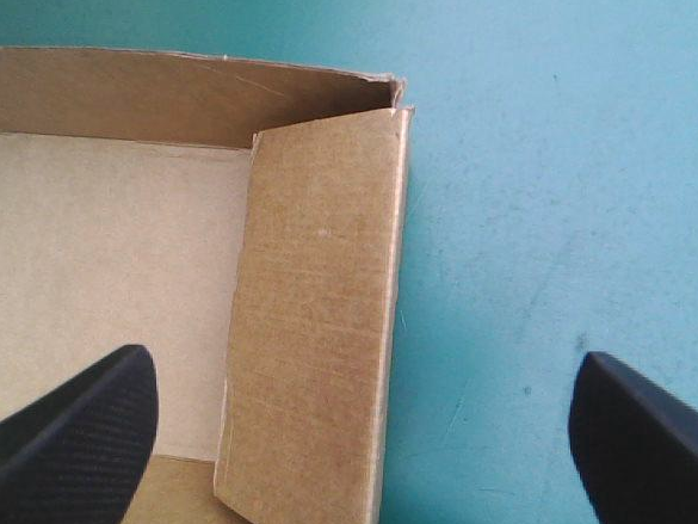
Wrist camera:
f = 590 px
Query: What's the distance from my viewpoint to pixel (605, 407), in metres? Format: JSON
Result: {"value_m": 0.108}
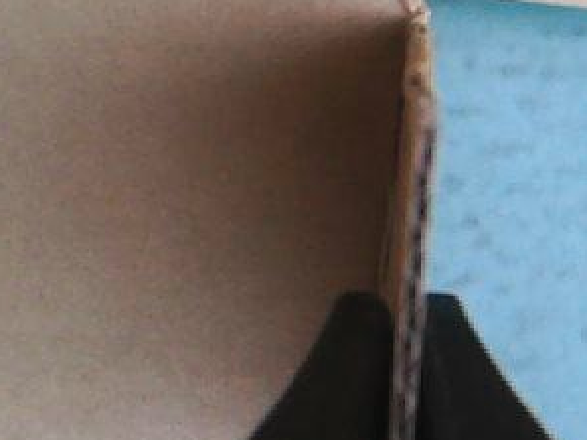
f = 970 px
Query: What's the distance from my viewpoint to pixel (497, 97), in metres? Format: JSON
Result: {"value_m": 0.197}
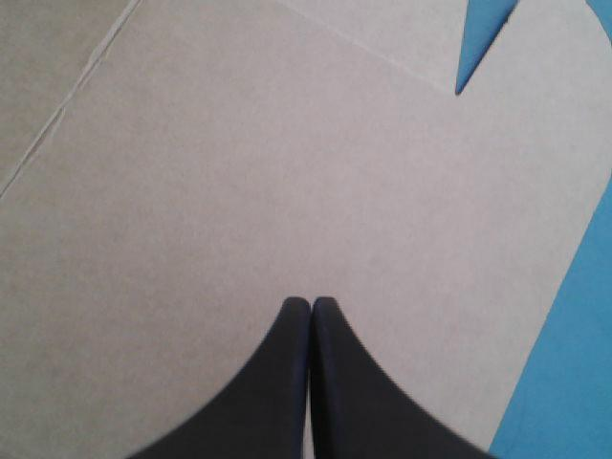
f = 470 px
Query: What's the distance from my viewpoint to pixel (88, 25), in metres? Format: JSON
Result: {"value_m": 0.258}
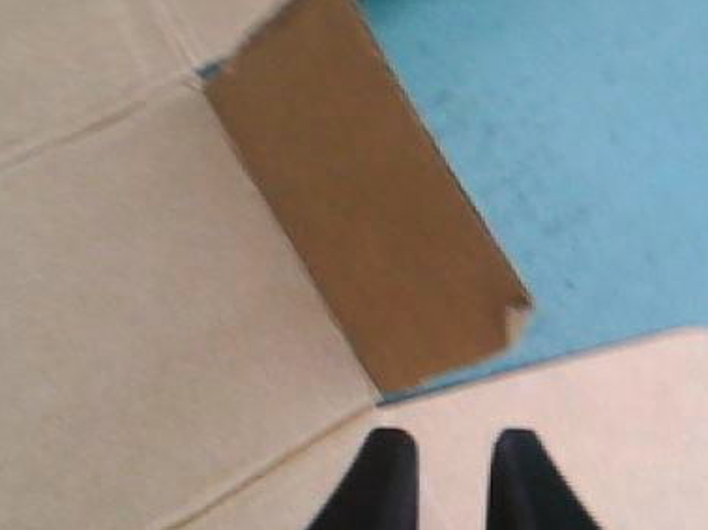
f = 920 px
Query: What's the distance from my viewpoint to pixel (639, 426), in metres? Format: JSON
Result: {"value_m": 0.256}
